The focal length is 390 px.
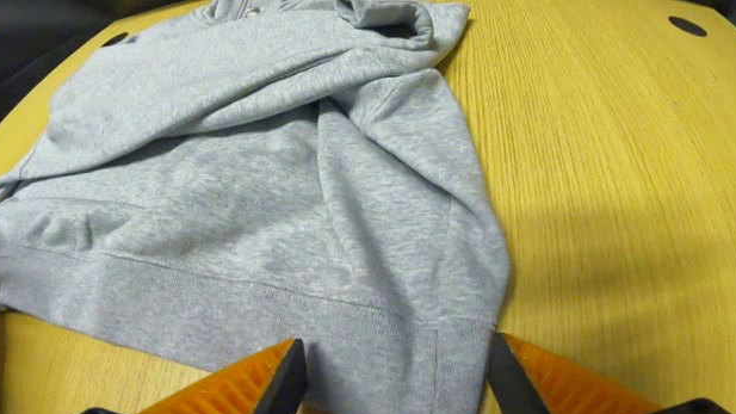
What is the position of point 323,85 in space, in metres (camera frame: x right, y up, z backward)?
(-0.026, 0.078, -0.206)

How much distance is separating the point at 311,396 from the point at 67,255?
0.614 ft

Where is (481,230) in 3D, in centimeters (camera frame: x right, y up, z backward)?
(4.9, -1.2, -15.9)

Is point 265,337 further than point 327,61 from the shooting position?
No

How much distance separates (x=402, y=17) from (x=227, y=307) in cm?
23.1

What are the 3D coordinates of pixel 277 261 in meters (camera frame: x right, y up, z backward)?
(-0.042, -0.029, -0.172)

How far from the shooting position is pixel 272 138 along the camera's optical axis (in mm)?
219

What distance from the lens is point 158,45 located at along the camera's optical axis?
12.74 inches

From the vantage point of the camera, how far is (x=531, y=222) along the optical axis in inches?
6.63

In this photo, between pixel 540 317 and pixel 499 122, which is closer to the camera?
pixel 540 317

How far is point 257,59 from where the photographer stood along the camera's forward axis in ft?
0.888

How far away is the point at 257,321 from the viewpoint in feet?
0.508

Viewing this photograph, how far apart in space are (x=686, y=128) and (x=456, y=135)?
0.559ft

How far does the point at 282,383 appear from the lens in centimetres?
11.1

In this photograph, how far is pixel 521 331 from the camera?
13.8 cm

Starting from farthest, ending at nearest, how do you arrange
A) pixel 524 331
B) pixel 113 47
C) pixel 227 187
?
1. pixel 113 47
2. pixel 227 187
3. pixel 524 331

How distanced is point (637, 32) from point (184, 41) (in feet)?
1.496

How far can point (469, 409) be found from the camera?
0.392 feet

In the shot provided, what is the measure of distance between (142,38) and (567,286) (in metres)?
0.500

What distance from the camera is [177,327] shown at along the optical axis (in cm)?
15.7

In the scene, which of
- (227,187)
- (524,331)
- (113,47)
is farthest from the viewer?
(113,47)

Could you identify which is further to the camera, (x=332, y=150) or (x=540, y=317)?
(x=332, y=150)

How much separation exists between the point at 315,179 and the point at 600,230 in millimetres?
147
